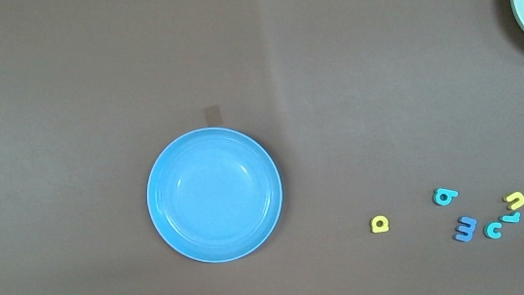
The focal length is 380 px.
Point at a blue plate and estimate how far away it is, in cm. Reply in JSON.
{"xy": [214, 197], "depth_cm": 57.0}
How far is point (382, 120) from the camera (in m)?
0.56
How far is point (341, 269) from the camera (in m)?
0.58
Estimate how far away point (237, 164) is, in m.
0.57
